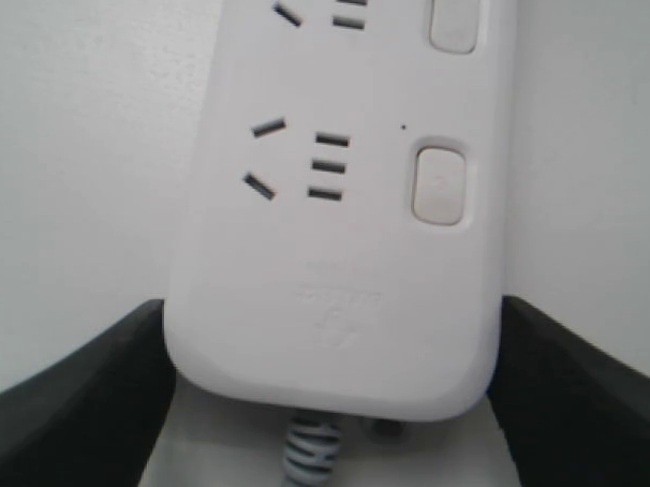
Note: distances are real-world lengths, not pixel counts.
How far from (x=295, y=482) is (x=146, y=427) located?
0.140 ft

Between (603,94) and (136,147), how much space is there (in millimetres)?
135

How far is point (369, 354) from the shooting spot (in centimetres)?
10.4

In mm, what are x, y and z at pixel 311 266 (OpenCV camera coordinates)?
(-3, 5, 106)

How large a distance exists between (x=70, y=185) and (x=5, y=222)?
1.8cm

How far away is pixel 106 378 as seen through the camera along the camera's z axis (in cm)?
8.8

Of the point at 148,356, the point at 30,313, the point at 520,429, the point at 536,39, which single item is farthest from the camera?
the point at 536,39

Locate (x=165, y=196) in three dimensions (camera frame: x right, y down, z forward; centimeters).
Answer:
(-4.2, -1.2, 14.0)

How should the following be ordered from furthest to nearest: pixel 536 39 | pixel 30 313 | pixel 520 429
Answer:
1. pixel 536 39
2. pixel 30 313
3. pixel 520 429

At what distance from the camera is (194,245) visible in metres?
0.106

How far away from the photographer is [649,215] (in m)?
0.149

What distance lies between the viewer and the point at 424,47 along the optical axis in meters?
0.118

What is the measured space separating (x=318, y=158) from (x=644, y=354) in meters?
0.102

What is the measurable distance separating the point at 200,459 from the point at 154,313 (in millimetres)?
30

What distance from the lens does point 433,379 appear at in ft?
0.339

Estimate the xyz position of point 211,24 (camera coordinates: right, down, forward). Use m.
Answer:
(-0.033, -0.063, 0.150)

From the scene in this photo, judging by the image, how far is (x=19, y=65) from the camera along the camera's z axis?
0.144 m

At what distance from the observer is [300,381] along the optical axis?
102mm

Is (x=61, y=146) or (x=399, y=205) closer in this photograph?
(x=399, y=205)

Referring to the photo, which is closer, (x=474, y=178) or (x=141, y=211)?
(x=474, y=178)

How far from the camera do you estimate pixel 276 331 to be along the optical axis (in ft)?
0.338

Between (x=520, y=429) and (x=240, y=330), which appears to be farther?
(x=240, y=330)

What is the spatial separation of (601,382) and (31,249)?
12.9 cm
